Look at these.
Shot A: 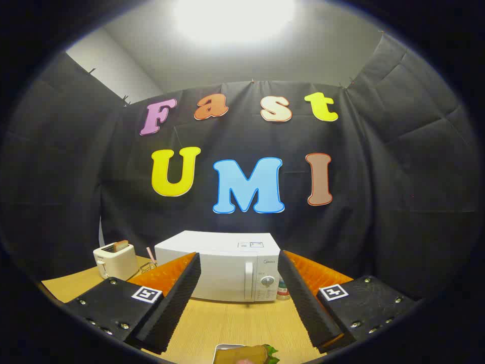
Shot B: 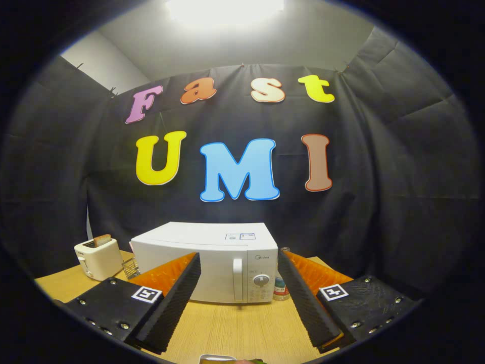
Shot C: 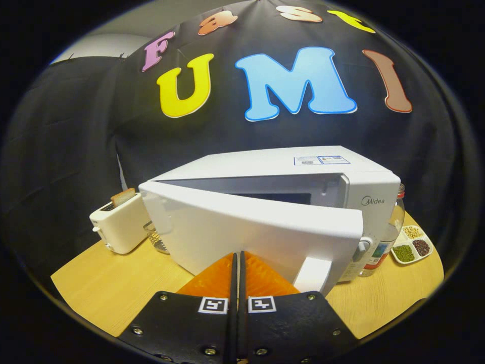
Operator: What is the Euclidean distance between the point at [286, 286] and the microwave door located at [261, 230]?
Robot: 52 mm
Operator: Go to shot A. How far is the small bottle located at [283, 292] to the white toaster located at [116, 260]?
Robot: 632 mm
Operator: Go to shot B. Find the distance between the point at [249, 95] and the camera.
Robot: 792 mm
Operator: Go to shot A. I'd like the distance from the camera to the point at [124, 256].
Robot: 498 mm
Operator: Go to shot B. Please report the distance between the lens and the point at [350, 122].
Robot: 713 mm
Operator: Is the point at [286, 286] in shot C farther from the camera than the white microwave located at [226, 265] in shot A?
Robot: no
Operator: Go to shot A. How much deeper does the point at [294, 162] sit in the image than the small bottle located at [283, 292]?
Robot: 400 mm
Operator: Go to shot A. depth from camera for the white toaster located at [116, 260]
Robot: 427 mm
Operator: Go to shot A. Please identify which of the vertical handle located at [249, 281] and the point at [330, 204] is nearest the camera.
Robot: the vertical handle located at [249, 281]
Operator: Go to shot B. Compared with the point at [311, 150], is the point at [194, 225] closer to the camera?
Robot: yes
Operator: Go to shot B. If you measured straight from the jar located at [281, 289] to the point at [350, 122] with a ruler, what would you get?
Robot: 937 mm
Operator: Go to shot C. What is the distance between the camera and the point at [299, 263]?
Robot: 109 mm
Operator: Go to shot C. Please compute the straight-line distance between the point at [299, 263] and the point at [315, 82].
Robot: 537 mm
